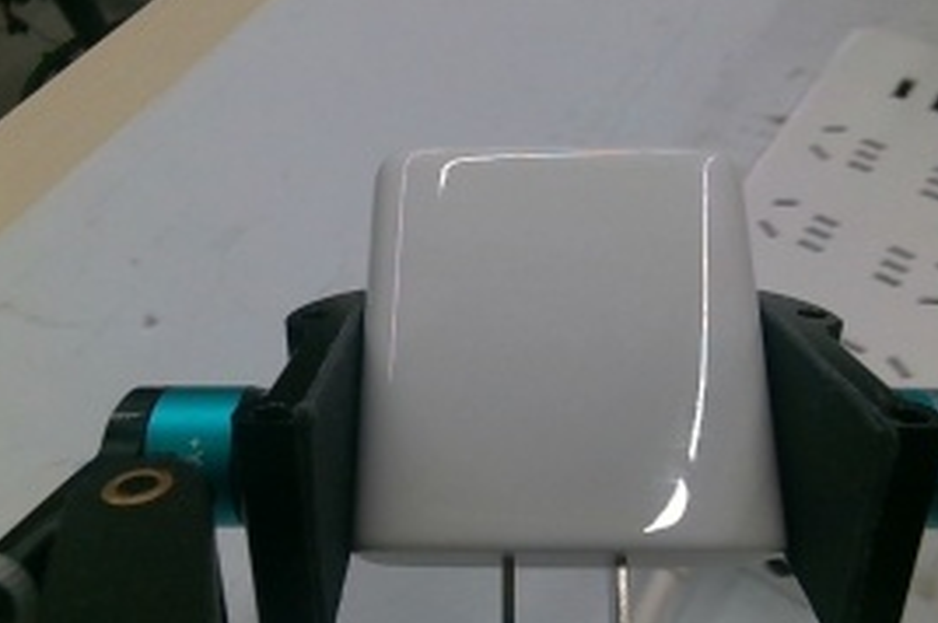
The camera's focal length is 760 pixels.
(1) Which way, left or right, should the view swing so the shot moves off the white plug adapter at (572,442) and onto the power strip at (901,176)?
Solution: right
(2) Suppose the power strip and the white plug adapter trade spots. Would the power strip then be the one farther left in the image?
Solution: yes
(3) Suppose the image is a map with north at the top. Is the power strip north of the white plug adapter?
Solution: yes
